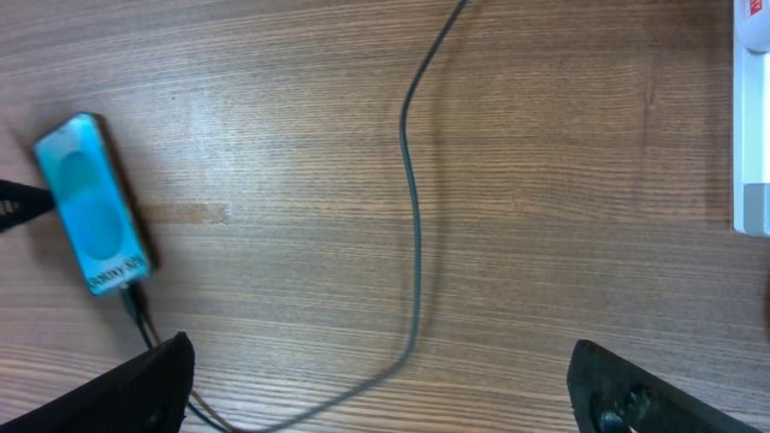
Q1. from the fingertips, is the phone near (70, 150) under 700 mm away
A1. Yes

